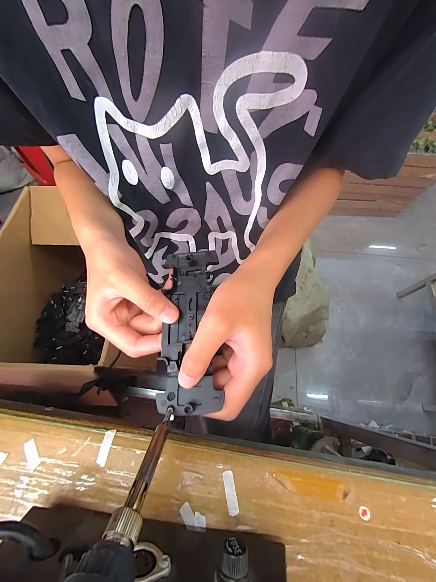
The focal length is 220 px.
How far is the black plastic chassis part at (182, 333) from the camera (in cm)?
17.2
